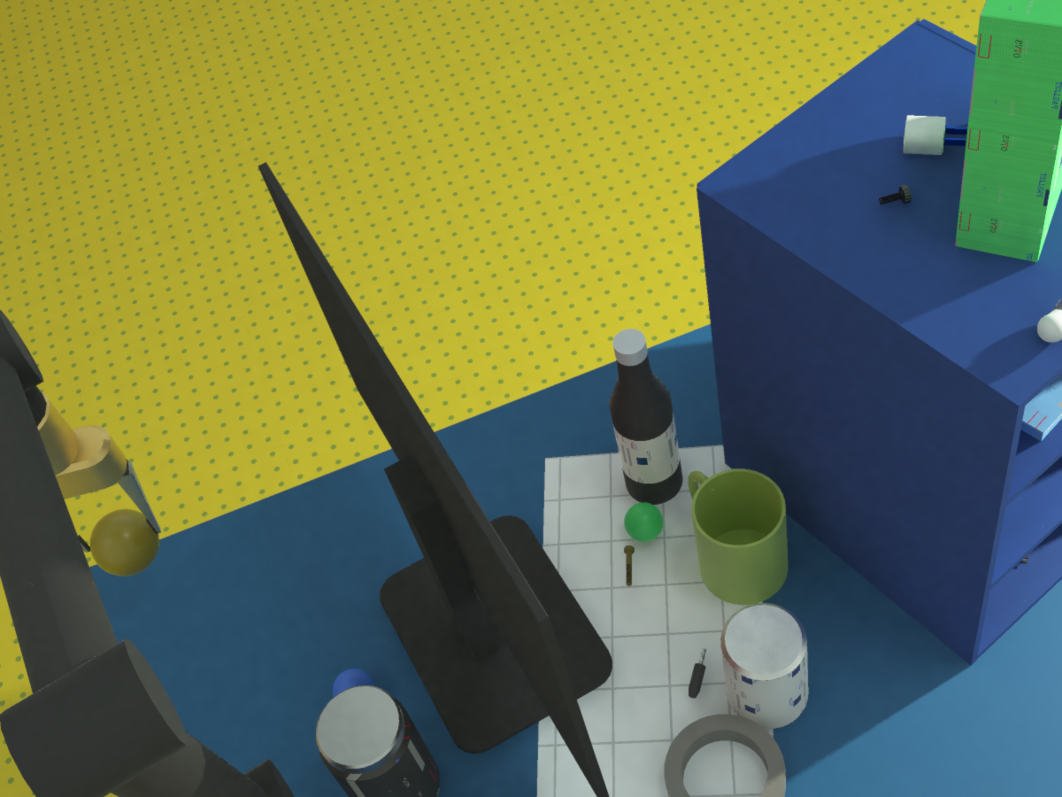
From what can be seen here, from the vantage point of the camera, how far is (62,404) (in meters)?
2.878

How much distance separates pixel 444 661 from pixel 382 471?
0.253 m

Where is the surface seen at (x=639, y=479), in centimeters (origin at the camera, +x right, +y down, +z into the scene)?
(10.9, 8.2, 139.0)

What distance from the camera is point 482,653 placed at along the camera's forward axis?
1332 millimetres

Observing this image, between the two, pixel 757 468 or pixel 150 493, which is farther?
pixel 150 493

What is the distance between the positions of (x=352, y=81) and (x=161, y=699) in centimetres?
276.6

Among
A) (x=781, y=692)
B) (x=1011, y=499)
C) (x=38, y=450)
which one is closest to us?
(x=38, y=450)

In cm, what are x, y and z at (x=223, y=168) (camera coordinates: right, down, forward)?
(-72.2, -53.9, 324.1)

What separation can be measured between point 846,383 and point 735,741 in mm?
357

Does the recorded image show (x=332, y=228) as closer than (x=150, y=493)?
No

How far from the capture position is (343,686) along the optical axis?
131.5 centimetres

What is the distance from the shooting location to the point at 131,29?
3.640m

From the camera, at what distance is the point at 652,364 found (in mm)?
1534

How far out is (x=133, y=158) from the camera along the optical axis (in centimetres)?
332.0

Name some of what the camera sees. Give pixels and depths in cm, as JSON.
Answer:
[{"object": "plug", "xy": [929, 135], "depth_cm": 108.6}, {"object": "ball", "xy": [124, 543], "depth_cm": 134.7}]

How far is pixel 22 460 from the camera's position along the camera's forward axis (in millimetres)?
942

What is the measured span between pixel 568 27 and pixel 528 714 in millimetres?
2364

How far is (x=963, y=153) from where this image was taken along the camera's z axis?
1097mm
